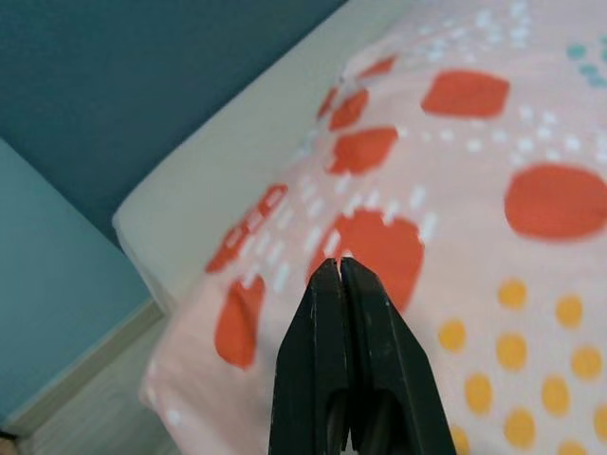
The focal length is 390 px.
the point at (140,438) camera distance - 80.8 centimeters.
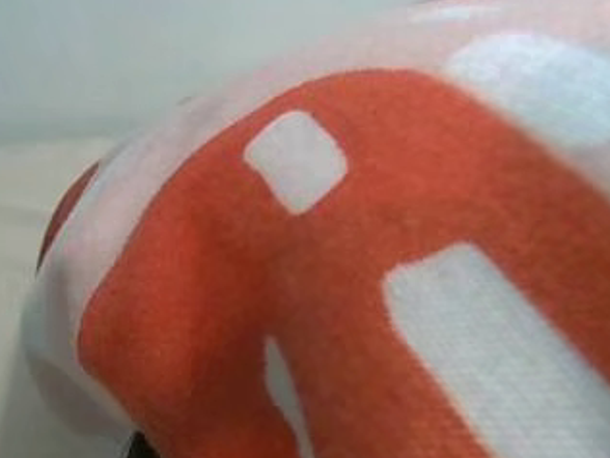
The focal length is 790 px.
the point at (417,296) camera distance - 6.1 centimeters.
